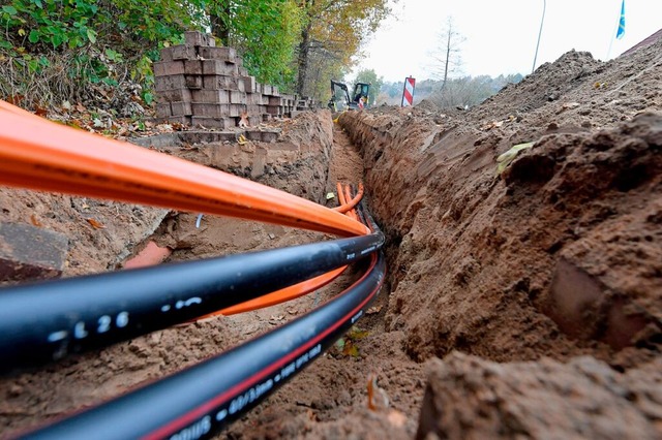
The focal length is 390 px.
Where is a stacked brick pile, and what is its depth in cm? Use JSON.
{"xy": [212, 88], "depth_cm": 411.0}
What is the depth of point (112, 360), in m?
1.72
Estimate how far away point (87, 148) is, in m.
1.33
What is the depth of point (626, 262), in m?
1.27
